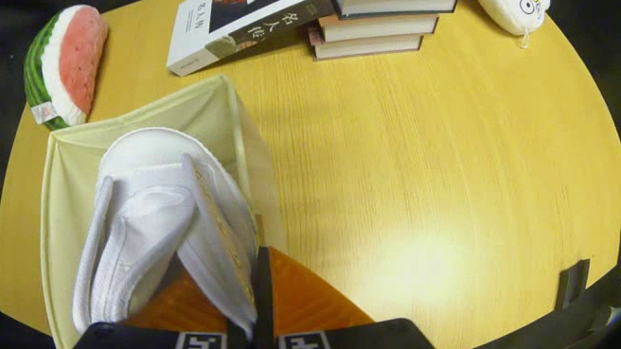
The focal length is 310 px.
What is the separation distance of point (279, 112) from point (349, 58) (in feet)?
0.464

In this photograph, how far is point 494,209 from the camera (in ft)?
1.110

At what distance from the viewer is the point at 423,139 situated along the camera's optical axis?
0.377 metres

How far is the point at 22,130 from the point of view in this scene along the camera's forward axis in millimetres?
441

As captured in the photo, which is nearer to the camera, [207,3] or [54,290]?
[54,290]

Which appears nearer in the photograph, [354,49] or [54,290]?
[54,290]

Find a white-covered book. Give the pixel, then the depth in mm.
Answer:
(244, 8), 353 mm

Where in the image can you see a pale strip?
[220, 221]

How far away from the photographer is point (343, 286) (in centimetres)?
33.3

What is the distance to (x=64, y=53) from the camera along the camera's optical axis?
1.102 feet

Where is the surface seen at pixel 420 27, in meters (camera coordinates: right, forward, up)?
(0.163, 0.365, 0.220)

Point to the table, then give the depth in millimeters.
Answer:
(443, 154), 368 millimeters

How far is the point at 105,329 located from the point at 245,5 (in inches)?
16.97

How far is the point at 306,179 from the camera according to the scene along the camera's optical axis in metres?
0.374

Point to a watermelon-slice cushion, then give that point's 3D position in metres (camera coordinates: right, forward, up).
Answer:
(66, 64), at (-0.373, 0.341, 0.184)

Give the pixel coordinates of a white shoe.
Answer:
[169, 221]

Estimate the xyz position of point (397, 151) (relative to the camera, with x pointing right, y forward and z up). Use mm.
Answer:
(108, 376, 29)

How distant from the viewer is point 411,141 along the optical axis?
1.239ft

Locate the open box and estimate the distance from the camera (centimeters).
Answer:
[59,221], 21.8 centimeters

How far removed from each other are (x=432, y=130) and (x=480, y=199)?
119 millimetres

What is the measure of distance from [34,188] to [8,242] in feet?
0.509

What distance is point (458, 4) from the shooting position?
44.7cm

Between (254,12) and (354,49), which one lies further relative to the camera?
(354,49)
